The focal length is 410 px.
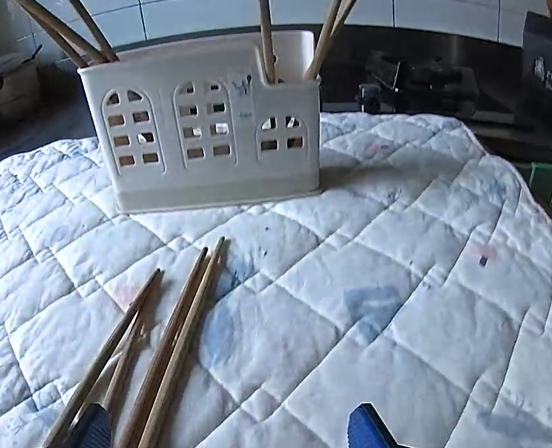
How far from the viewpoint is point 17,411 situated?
7.17 inches

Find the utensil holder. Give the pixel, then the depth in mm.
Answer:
(207,139), 334 mm

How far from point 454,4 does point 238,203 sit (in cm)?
101.1

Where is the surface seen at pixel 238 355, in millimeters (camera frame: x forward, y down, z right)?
(220, 73, -21)

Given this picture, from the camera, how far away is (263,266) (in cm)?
28.9

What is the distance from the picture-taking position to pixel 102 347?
0.23 m

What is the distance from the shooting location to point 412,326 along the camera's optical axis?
235 millimetres

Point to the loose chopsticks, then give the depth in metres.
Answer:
(154, 385), 0.200 metres

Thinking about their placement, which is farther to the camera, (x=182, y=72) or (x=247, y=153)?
(x=247, y=153)

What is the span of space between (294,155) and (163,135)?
11.2 cm

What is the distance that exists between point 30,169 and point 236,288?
1.376ft

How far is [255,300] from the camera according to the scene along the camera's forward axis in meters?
0.26

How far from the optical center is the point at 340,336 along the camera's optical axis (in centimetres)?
23.0

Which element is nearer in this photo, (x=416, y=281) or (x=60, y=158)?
(x=416, y=281)

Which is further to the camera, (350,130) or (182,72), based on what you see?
(350,130)

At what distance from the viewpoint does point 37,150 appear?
0.57 m

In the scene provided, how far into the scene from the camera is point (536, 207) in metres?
0.36

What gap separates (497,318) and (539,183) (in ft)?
1.80

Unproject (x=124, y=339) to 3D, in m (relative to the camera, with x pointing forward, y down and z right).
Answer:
(0.232, 0.069, -0.093)
